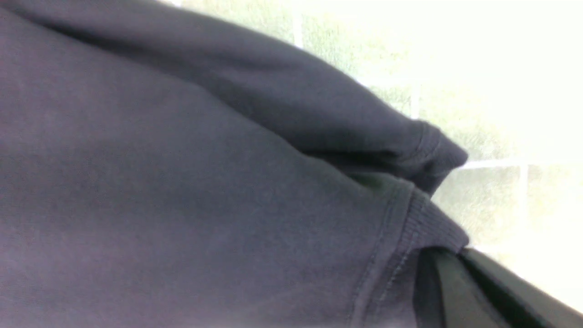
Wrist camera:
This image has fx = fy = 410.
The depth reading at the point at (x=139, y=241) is one hundred fifty-six millimetres.
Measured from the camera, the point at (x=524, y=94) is one hundred seventy-seven millimetres away.
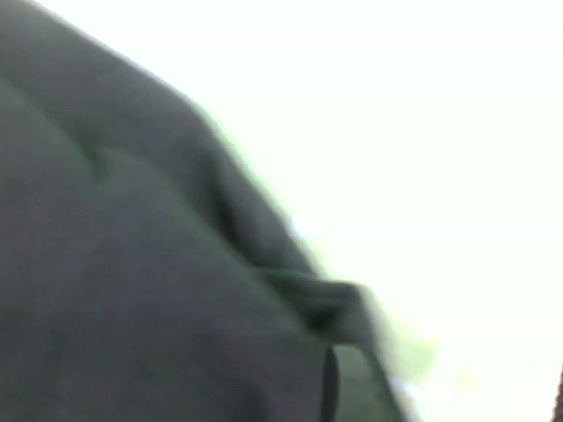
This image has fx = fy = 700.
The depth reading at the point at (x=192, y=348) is one hundred fifty-six millimetres.
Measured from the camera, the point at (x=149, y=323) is one hundred fifty-six millimetres away.
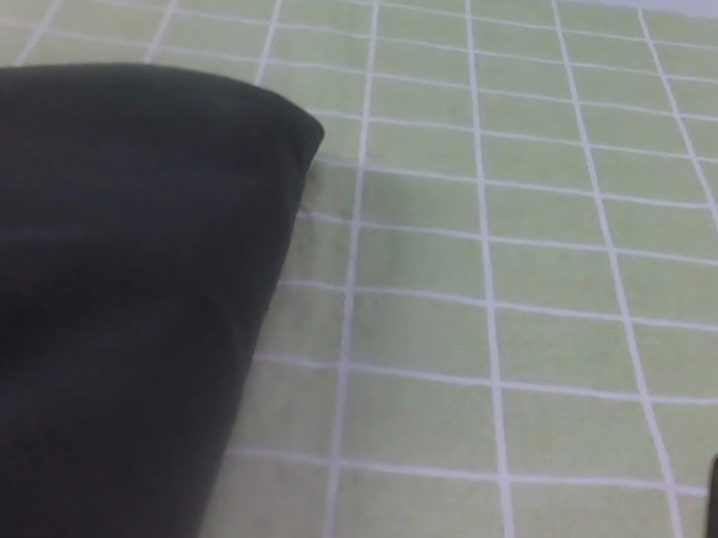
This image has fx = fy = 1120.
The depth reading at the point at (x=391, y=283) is three hundred ninety-two millimetres.
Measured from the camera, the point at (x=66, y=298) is three hundred one millimetres away.
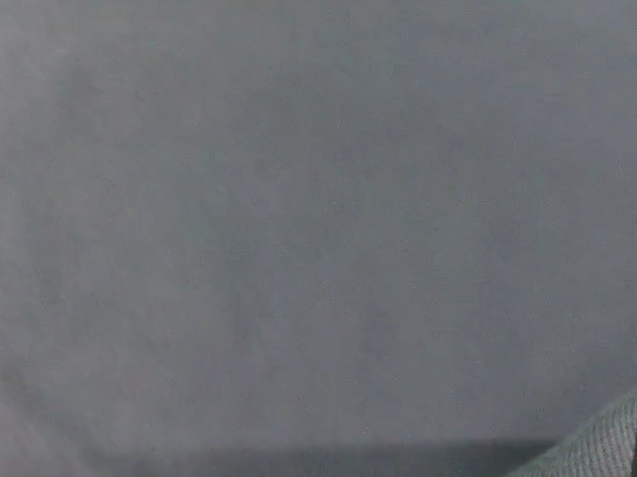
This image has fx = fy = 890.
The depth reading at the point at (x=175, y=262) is two hundred sixty-one millimetres.
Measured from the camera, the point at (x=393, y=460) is two hundred seventy-seven millimetres away.
